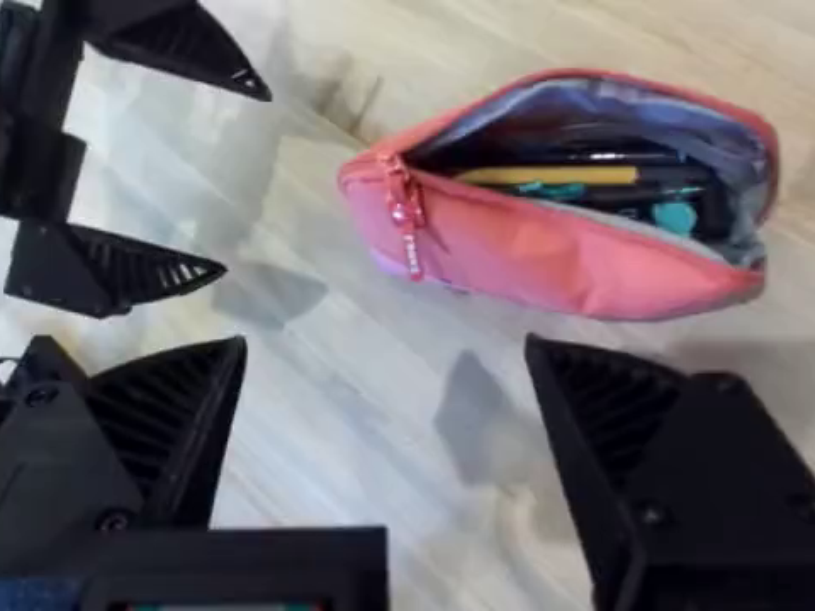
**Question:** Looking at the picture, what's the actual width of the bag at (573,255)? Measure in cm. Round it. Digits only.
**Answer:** 12

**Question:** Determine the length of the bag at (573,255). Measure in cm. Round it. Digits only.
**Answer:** 22

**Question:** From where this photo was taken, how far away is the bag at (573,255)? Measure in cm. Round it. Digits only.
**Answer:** 30

